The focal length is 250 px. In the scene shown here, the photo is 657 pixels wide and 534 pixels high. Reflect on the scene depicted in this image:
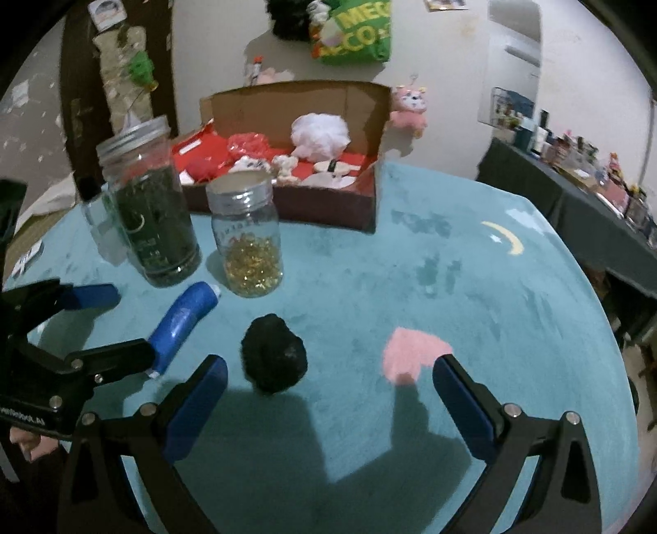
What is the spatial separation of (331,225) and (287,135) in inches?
11.50

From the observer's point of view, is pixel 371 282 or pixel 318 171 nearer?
pixel 371 282

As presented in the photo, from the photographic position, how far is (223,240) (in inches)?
5.70

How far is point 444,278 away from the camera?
0.624 feet

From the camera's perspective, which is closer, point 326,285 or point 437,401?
point 437,401

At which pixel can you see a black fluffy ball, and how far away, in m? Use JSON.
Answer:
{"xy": [274, 353], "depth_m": 0.108}

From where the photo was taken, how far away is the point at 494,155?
2.762 ft

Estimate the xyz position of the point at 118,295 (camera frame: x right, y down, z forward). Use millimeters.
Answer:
(-183, 9, 161)

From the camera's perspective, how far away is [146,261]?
0.155 metres

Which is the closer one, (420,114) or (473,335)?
(473,335)

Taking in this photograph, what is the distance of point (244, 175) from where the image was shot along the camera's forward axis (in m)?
0.138

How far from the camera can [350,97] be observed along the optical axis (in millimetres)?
335

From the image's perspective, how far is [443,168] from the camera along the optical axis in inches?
41.97

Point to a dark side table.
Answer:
(575, 197)

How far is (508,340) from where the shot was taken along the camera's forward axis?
14.5 cm

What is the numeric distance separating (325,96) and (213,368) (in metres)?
0.437

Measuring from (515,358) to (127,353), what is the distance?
234mm

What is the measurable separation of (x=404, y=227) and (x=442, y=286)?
84 millimetres

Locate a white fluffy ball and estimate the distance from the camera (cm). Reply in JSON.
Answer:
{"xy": [320, 135], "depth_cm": 33.1}

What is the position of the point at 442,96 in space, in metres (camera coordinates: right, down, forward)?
(0.512, -0.858, 0.818)

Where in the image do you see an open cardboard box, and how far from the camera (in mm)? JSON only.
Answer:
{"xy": [328, 211], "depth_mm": 221}
